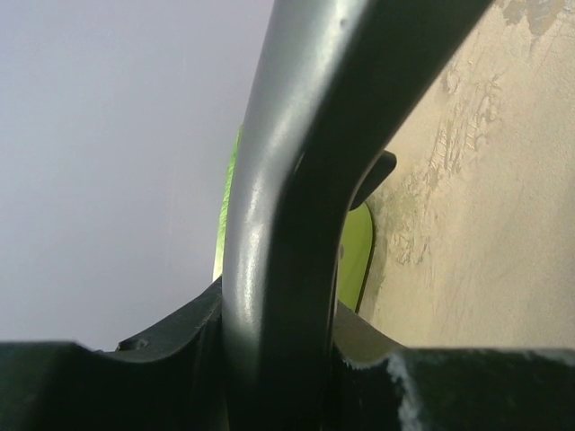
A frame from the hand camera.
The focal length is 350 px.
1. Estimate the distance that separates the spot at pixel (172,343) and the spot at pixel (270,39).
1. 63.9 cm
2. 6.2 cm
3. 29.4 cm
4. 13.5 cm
2
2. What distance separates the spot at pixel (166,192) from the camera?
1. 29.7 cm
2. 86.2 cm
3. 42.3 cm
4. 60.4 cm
4
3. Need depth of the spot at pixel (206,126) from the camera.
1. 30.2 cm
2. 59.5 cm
2
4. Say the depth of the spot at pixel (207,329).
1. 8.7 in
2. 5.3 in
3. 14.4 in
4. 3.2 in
4
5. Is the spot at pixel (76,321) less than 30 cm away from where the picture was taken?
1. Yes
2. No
2
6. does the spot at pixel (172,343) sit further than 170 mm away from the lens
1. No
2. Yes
1
